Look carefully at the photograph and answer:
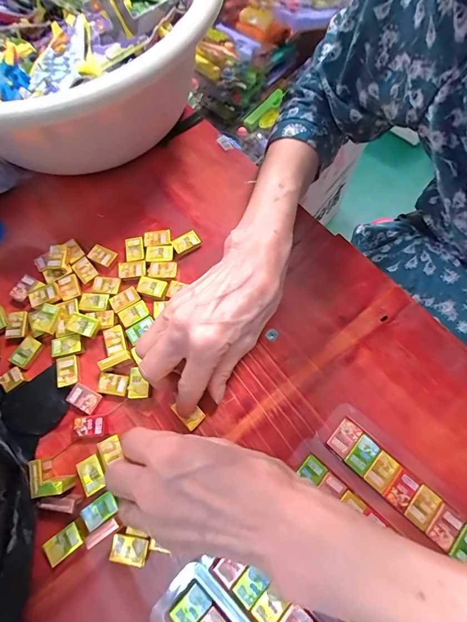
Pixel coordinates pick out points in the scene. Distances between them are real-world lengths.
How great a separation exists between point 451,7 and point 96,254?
0.992 feet

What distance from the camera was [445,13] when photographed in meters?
0.172

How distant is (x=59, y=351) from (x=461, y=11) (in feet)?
1.139

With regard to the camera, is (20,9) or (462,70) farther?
(20,9)

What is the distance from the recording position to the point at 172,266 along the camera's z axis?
29.3cm

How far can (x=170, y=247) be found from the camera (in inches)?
11.76

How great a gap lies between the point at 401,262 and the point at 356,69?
0.567 ft

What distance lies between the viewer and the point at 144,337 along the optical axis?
0.744ft

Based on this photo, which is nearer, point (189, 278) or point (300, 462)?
point (300, 462)

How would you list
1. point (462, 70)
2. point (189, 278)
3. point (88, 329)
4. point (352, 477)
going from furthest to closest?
point (189, 278) → point (88, 329) → point (352, 477) → point (462, 70)

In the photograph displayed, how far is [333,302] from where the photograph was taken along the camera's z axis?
282 millimetres

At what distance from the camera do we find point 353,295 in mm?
283

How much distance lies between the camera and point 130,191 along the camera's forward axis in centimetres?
33.2

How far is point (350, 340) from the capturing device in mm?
270

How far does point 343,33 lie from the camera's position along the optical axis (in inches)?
9.61

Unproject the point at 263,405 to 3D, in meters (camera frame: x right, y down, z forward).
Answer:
(0.024, 0.077, 0.255)

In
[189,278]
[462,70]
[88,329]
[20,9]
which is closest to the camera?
[462,70]

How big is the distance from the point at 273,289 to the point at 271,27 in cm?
70.4

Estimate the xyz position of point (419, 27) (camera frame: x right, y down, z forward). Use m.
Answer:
(0.114, -0.174, 0.192)

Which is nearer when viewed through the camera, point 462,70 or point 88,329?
point 462,70

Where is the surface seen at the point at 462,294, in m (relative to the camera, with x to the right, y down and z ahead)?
(0.204, -0.015, 0.278)

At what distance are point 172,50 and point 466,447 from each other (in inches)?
14.71

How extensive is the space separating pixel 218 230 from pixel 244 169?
8.2cm
